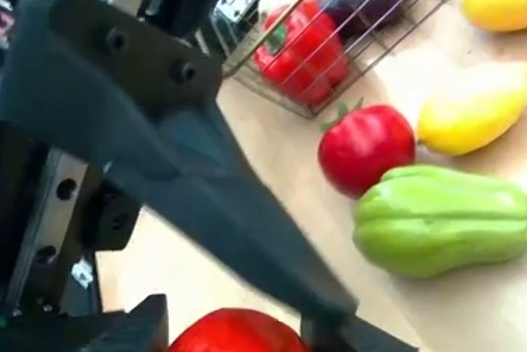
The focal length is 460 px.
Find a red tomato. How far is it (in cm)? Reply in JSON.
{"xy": [364, 143], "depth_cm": 32.2}
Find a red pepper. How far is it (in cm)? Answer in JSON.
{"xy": [306, 49], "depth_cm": 41.0}
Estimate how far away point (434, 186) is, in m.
0.275
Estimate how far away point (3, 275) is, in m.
0.137
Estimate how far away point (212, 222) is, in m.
0.089
